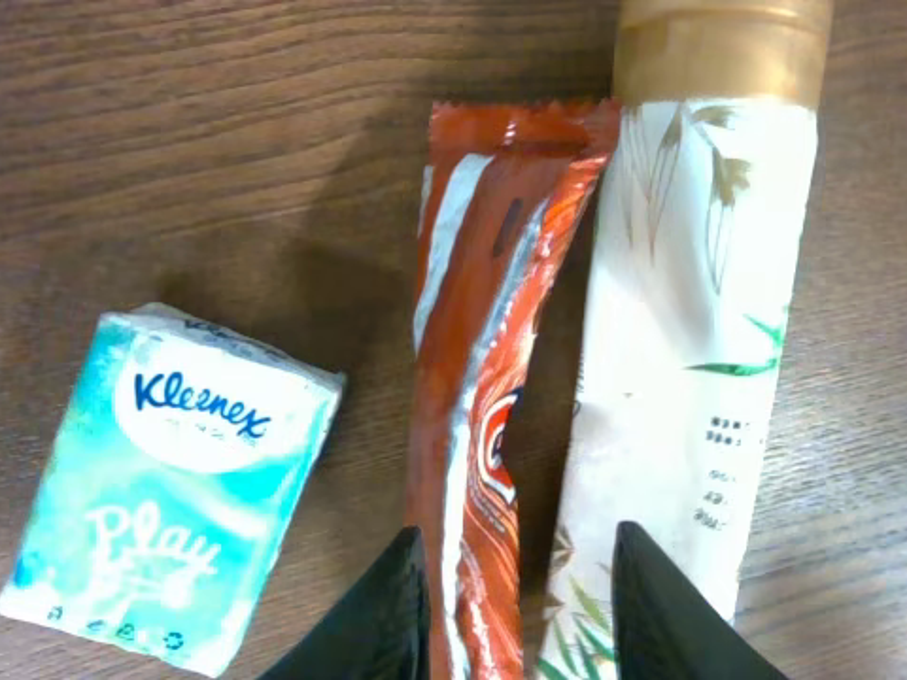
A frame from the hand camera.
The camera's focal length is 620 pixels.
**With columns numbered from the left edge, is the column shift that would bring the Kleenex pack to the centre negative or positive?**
positive

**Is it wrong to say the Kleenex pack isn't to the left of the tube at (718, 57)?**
yes

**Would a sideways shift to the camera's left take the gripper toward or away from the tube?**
away from

